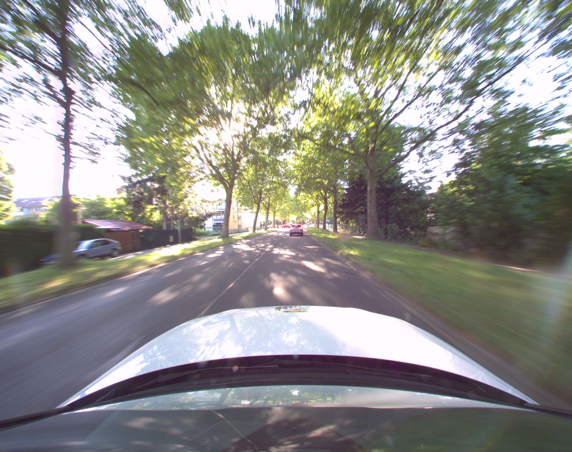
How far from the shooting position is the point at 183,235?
27075 millimetres

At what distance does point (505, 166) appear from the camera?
46.7 feet

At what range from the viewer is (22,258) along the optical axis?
11169 mm

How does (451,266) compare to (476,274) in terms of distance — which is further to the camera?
(451,266)

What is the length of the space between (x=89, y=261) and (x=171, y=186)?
45.9 feet

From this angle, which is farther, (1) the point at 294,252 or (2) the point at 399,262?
(1) the point at 294,252

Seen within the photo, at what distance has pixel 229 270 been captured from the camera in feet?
23.5

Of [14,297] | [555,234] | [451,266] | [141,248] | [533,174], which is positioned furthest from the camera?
[141,248]

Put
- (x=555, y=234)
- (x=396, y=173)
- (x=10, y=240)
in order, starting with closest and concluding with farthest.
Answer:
1. (x=555, y=234)
2. (x=10, y=240)
3. (x=396, y=173)

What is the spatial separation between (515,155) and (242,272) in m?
19.6

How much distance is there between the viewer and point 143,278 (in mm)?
6335

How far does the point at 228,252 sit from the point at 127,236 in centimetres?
1234

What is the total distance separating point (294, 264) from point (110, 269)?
20.2 ft

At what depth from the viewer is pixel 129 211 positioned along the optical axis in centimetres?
2701

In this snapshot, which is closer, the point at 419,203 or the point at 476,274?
the point at 476,274

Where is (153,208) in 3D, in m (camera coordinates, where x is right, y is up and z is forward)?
(-17.93, 2.12, 28.06)

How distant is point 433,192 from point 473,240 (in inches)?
363

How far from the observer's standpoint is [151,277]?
6.33m

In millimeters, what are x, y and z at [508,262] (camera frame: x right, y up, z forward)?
(10709, -1802, 10481)

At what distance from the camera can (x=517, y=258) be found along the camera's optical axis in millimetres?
10202

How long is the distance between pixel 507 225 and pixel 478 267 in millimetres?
7194

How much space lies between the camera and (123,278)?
632cm

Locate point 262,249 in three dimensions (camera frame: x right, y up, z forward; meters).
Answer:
(-1.68, -1.49, 13.18)
